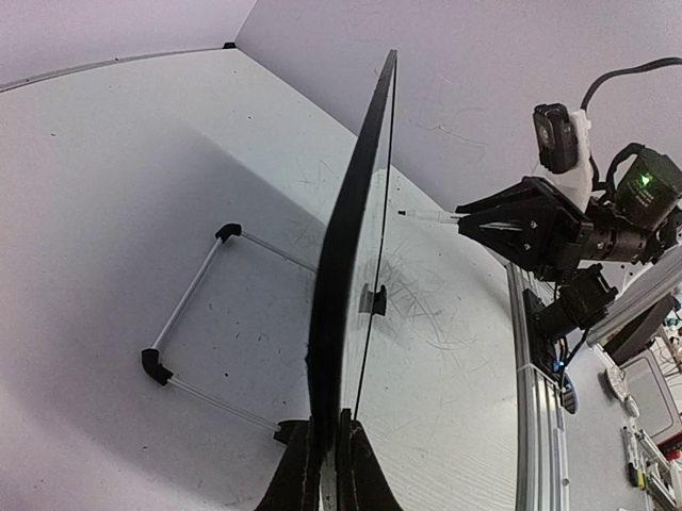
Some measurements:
(1) Distance of the point at <330, 432> from the lens (inches)? A rough figure will do.
Solution: 3
(2) How long would a straight line from the point at <146, 164> to the point at <260, 171> be (inches)? A rough figure will do.
Solution: 5
(3) From the camera, how far is the point at <513, 131> (inches)? A rough figure will do.
Solution: 23
(4) How far into the scene is the point at <221, 416>, counting from the camera (inches)? A rough figure will do.
Solution: 8
